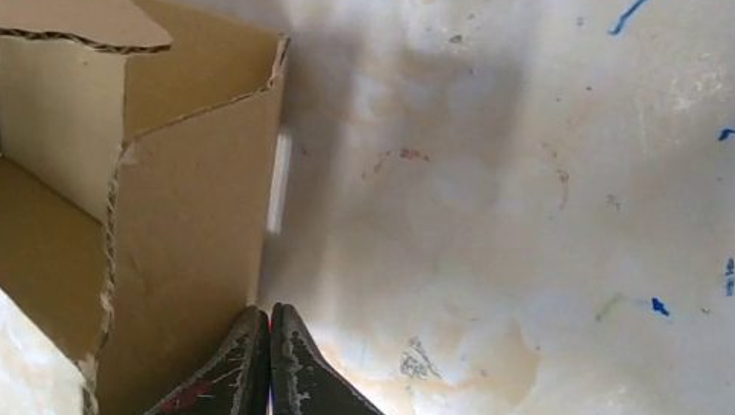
the surface at <575, 73> z-depth - 137 mm
the surface at <665, 247>/the surface at <248, 34> farther from lens - the surface at <248, 34>
depth at the surface at <72, 111> - 247 mm
the surface at <207, 175> / the surface at <72, 111> distance - 145 mm
the surface at <73, 351> rearward offset from the surface at <207, 175> - 48 mm
depth of the surface at <224, 236> - 143 mm
